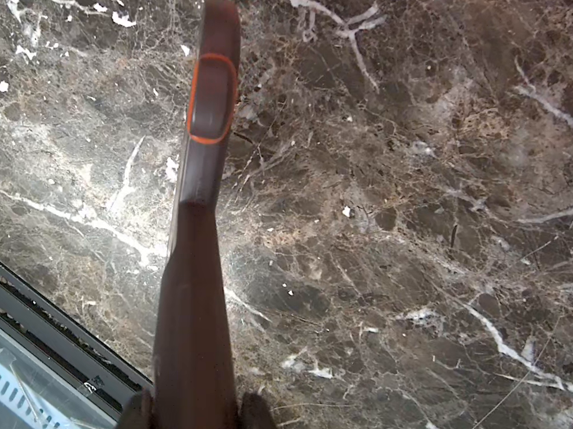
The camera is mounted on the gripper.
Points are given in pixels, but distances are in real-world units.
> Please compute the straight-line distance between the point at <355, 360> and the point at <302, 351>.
about 4.3 centimetres
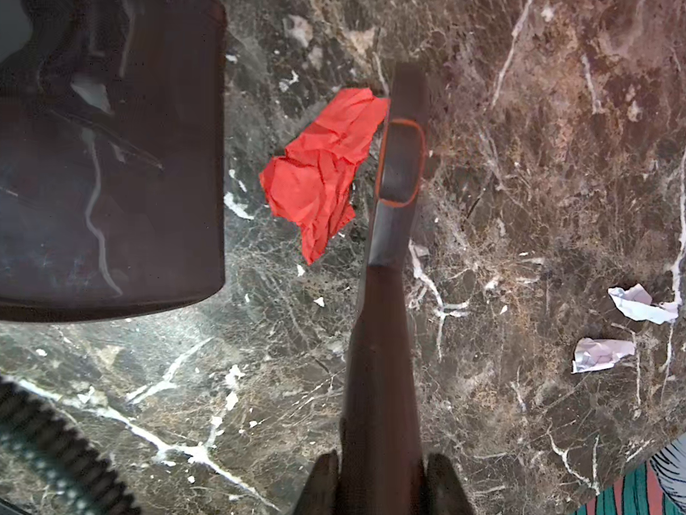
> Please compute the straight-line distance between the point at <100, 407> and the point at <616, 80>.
about 42.9 centimetres
